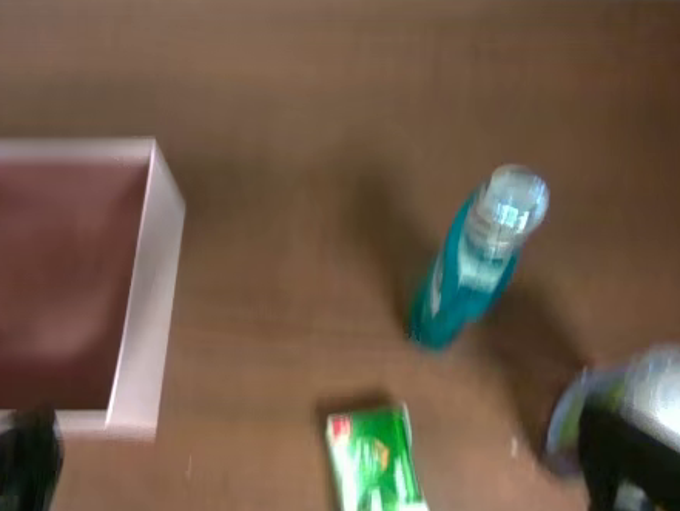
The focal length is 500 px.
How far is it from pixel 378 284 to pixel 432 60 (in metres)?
0.25

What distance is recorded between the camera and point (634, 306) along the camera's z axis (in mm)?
416

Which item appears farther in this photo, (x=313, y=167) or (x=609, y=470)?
(x=313, y=167)

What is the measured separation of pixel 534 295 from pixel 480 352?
0.07m

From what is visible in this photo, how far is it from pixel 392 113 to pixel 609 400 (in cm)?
30.5

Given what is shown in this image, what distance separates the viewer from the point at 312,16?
1.749ft

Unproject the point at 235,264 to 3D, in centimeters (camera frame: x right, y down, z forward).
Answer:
(-8.8, 0.8, 41.4)

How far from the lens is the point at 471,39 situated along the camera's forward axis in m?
0.53

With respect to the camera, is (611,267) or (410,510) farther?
(611,267)

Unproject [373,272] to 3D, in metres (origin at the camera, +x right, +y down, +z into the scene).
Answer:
(0.027, 0.014, 0.418)

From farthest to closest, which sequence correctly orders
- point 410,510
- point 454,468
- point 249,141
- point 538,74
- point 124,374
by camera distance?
point 538,74 > point 249,141 > point 454,468 > point 410,510 > point 124,374

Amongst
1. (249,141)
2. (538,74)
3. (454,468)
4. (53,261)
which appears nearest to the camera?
(454,468)

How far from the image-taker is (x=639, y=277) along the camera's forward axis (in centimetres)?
42.7

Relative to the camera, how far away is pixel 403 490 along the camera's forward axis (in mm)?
326

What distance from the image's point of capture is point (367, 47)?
1.699ft

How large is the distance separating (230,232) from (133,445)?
0.18 meters

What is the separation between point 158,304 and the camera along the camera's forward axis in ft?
1.18

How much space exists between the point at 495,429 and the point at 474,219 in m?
0.19

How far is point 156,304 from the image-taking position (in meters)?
0.36

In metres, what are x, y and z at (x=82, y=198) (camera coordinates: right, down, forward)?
(-0.225, -0.050, 0.419)

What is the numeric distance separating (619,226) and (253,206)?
314 millimetres

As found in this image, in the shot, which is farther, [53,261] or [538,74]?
[538,74]

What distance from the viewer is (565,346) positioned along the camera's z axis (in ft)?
1.31
